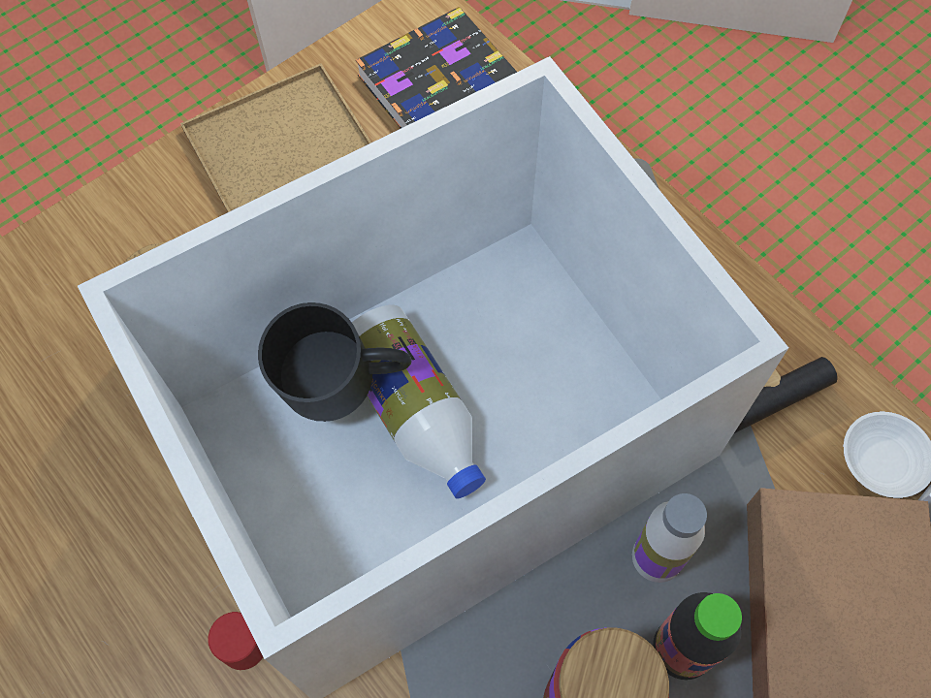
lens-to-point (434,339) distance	95.1 cm
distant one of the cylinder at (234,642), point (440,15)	Point (440,15)
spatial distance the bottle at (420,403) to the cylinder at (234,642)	23.7 cm
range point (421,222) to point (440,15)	35.0 cm
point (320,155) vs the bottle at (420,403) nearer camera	The bottle at (420,403)
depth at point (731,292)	72.4 cm
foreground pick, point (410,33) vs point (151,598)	Point (151,598)
